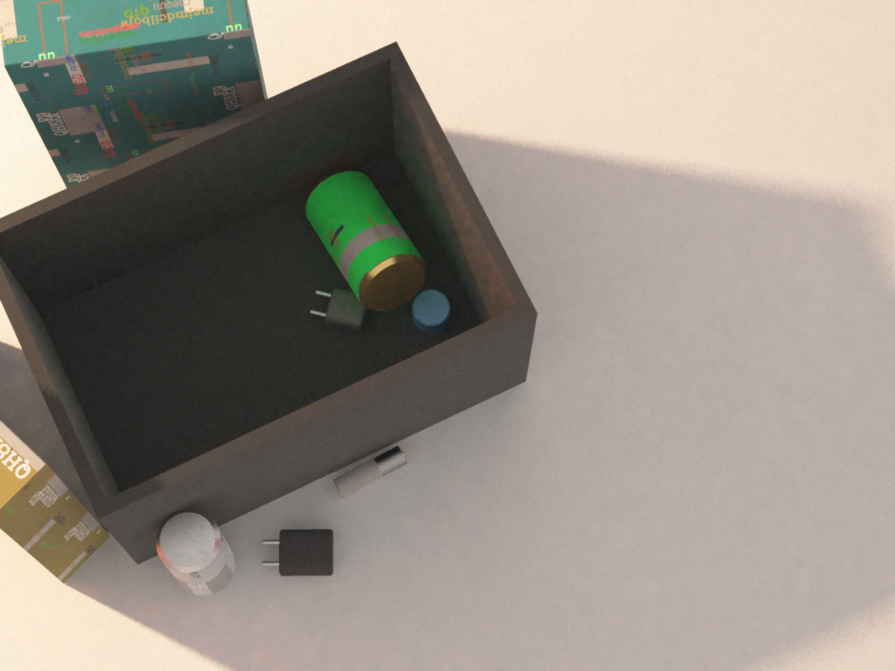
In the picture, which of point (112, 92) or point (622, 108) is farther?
point (622, 108)

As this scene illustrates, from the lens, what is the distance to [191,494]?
1659mm

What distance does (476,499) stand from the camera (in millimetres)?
1821

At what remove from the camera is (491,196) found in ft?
6.225

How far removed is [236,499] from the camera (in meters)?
1.747

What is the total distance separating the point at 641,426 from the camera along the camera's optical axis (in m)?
1.840

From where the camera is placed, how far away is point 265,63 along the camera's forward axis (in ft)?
6.336

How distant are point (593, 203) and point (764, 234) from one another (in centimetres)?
15.9

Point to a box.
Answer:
(127, 73)

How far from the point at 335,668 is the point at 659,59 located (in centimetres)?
64.1

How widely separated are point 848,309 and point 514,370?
321 millimetres

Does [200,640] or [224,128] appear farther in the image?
[200,640]

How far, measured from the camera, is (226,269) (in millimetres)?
1874

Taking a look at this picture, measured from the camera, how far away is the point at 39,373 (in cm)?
162.3

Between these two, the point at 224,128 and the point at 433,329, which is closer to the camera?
the point at 224,128

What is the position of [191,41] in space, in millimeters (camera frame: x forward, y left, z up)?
(1633, 203, 233)

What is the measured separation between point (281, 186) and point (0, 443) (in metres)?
0.434

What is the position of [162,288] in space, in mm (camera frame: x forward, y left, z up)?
(1869, 258, 43)

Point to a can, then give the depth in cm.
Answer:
(195, 552), 167.2 cm
